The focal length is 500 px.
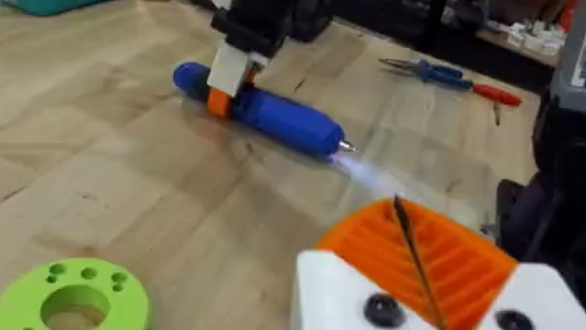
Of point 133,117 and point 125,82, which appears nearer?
point 133,117

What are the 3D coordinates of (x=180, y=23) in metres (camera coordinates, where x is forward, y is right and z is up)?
(0.786, -0.177, 0.220)

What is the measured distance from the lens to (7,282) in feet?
1.052

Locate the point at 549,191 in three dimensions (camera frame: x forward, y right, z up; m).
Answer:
(0.450, 0.227, -0.023)

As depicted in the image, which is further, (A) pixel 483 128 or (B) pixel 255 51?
(A) pixel 483 128

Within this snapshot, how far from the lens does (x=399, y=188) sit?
21.26 inches

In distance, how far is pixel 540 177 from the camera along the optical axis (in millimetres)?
470

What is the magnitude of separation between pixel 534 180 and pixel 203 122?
343mm

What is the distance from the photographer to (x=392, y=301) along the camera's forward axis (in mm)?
112

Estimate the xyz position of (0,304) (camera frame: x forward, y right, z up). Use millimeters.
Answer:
(285, -173, -82)

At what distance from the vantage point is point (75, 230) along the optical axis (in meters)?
0.374

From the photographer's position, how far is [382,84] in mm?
776

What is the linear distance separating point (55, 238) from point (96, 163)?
102 millimetres

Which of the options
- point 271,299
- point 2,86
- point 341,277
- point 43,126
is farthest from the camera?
point 2,86

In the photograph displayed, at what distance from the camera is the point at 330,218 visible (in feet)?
1.526

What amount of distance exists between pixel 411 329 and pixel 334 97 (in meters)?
0.599

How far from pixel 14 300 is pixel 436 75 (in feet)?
2.325

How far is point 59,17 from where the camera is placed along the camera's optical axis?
695mm

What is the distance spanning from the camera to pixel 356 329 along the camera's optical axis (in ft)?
0.349

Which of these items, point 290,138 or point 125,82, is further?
point 125,82

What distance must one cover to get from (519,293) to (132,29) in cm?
70.1

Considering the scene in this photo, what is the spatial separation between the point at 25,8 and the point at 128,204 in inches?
16.51

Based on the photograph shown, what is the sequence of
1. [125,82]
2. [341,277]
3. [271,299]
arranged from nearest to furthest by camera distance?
[341,277]
[271,299]
[125,82]
